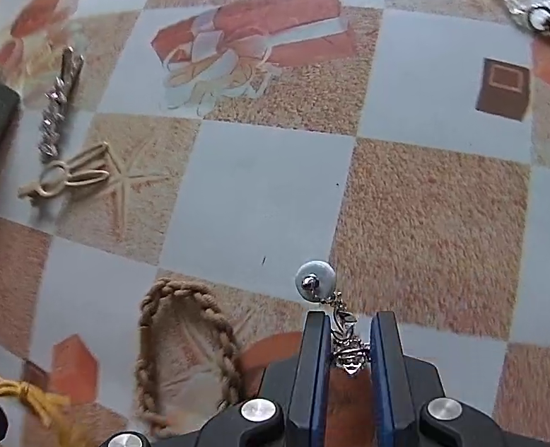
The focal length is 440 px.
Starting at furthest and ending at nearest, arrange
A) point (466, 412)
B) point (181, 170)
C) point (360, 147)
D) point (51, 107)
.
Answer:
1. point (51, 107)
2. point (181, 170)
3. point (360, 147)
4. point (466, 412)

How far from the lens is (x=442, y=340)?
13.2 centimetres

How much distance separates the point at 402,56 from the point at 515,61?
0.152 ft

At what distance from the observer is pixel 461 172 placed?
14.3 centimetres

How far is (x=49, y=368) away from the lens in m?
0.176

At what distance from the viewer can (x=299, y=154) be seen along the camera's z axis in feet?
0.535

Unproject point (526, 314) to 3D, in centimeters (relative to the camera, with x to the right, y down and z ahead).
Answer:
(8.2, 3.1, 12.5)

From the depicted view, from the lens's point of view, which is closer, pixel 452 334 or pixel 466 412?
pixel 466 412

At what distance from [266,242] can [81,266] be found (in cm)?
8.9

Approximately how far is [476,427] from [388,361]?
2.9 centimetres

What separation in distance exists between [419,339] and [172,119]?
0.444ft

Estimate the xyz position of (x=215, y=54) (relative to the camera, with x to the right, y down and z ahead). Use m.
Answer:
(-0.029, -0.077, 0.188)

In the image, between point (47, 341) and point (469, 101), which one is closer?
point (469, 101)

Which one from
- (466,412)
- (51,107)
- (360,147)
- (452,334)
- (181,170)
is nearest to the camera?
(466,412)

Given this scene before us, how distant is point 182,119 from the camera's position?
18.4 centimetres

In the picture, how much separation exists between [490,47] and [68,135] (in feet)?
0.668

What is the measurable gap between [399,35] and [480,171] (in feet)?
0.222

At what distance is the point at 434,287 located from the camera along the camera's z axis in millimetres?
137

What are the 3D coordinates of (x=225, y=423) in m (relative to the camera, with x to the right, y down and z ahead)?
(-0.010, 0.038, 0.076)

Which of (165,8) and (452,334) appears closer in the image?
(452,334)

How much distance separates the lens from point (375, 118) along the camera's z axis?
157mm

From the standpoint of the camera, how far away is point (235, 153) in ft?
0.562

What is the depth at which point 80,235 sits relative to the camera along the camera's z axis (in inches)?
7.34
